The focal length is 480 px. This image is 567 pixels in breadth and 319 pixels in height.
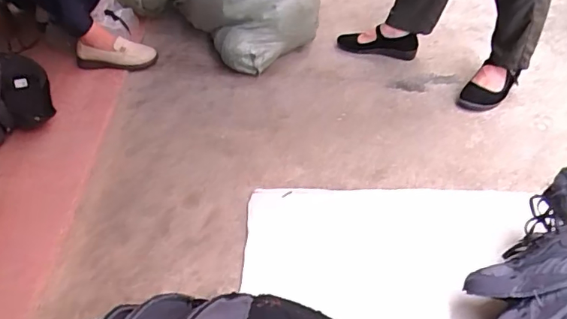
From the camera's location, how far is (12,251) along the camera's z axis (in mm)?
935

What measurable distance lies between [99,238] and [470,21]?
147.2 centimetres

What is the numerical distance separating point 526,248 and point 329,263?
1.166ft

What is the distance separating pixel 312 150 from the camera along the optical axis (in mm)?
1154

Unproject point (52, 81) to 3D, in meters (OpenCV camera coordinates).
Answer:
(-0.715, -0.243, 1.464)

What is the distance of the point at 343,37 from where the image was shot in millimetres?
1502

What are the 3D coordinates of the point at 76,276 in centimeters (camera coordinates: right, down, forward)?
(-39.6, 22.3, 93.0)

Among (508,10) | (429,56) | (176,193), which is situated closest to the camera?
(176,193)

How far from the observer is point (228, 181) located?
108.1 centimetres

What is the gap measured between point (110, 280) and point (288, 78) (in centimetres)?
73.3

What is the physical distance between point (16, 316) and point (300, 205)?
56.9cm

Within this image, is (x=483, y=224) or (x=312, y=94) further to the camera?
(x=312, y=94)

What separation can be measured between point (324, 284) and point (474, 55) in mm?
870

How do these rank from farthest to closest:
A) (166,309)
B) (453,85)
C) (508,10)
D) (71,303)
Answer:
(453,85) → (508,10) → (71,303) → (166,309)

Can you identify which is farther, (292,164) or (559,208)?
(292,164)

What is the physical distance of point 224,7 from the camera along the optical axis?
1.32m

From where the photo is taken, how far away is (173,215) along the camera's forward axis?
3.331 feet

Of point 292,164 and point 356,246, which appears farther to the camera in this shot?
point 292,164

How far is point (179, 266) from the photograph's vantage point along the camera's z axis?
974 mm

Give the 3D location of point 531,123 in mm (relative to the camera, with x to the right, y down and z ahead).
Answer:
(625, -92, 1207)

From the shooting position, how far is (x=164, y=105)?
129.9cm

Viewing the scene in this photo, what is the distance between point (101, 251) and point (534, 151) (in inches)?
38.79

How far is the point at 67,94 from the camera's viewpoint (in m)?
1.41
